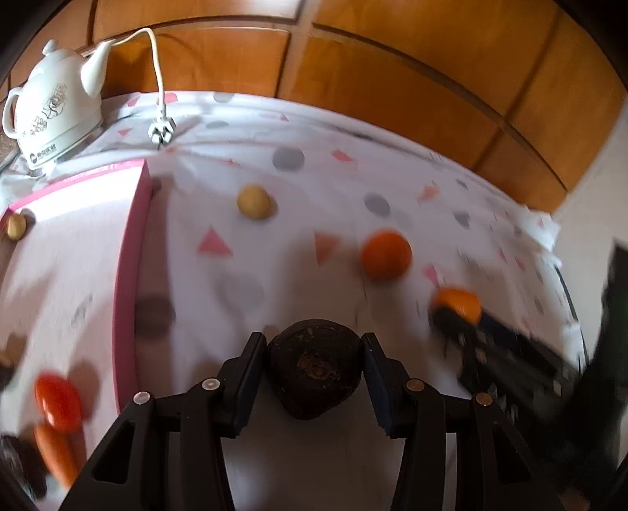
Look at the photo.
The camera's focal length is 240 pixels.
Q: how far away is the spot at (453,277) from the camera in this shot
Say it as you would aloud.
A: twenty-one centimetres
Q: Distance of the spot at (239,109) from the lens? Say it as you would aloud.
A: twenty-seven centimetres
Q: How far is the spot at (424,201) from me, looking through this camera? Say it as you would aloud.
A: twenty-five centimetres
Q: Identify the one closer to the camera: the spot at (475,275) or the spot at (215,206).
A: the spot at (215,206)
Q: Estimate the real-world distance between the spot at (466,273) and the spot at (424,201). Say it as you would aloud.
A: ten centimetres
Q: How far off is the spot at (250,138) from whoever took this picture? Say it as you would aloud.
A: twenty-five centimetres
